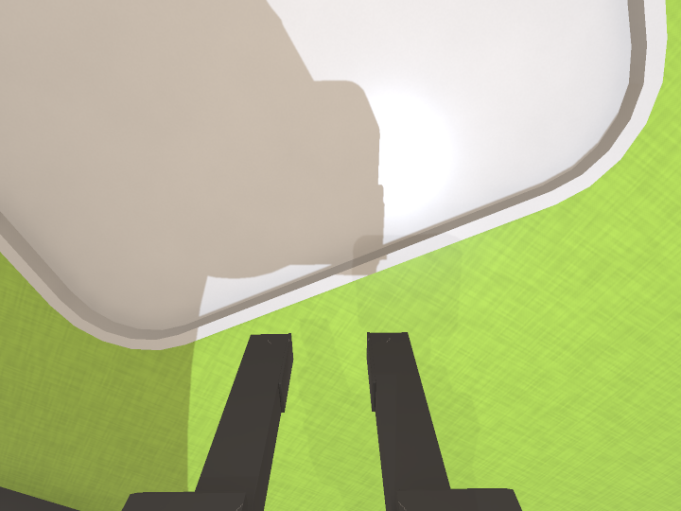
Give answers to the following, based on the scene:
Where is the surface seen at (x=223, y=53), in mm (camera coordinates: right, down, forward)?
(-43, -74, 138)

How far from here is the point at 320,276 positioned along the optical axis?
0.175 m

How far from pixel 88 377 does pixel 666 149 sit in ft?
1.010

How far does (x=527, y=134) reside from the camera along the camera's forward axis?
0.494 feet

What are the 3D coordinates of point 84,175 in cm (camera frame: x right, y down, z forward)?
(-10.7, -3.4, 15.8)

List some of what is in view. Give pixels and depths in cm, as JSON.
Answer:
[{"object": "tray", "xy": [293, 142], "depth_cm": 15.2}]

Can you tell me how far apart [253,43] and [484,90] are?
0.088 metres

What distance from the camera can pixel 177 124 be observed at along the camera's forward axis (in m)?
0.149

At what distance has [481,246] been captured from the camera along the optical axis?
0.178 meters

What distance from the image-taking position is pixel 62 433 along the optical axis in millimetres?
237

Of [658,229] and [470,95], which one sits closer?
[470,95]

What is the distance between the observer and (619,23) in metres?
0.134

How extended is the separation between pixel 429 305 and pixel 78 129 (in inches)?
6.83

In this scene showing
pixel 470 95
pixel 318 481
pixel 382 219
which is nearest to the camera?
pixel 470 95

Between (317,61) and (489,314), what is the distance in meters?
0.145

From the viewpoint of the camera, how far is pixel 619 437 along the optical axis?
237 mm

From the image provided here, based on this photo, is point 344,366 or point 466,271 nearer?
point 466,271

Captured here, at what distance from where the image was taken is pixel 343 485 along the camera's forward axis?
25.9 cm
